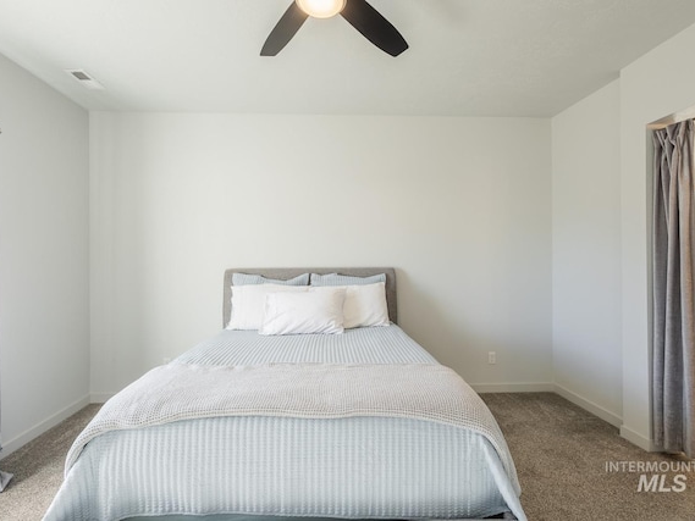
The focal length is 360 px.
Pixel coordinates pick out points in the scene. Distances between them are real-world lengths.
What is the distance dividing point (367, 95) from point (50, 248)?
262cm

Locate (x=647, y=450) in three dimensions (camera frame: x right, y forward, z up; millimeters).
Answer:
(1836, 2257, -1168)

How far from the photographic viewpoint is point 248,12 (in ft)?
5.92

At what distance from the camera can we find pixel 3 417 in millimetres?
2119

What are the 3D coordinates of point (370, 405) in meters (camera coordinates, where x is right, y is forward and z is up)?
(0.08, 1.23, -0.50)

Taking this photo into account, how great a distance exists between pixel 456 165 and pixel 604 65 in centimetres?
118

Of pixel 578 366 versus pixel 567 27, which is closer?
pixel 567 27

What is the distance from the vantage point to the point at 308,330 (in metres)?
2.49

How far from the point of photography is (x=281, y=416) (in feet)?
3.94

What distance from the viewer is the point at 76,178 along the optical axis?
2815 millimetres

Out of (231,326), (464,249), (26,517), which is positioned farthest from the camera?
(464,249)

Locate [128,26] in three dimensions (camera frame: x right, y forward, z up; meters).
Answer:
(-1.19, 1.89, 1.27)

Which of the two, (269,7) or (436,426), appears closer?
(436,426)

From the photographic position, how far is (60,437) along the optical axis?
236 cm

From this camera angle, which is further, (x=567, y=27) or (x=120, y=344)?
(x=120, y=344)

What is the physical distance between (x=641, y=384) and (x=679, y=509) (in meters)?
0.75

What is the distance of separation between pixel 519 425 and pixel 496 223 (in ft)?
5.44

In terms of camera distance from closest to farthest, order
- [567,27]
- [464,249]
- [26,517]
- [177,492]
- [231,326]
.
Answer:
1. [177,492]
2. [26,517]
3. [567,27]
4. [231,326]
5. [464,249]

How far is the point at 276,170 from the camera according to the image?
311cm

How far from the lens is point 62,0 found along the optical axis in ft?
5.55

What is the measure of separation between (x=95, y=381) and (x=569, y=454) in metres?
3.59

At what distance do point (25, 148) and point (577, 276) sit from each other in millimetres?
4203

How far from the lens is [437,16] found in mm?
1878
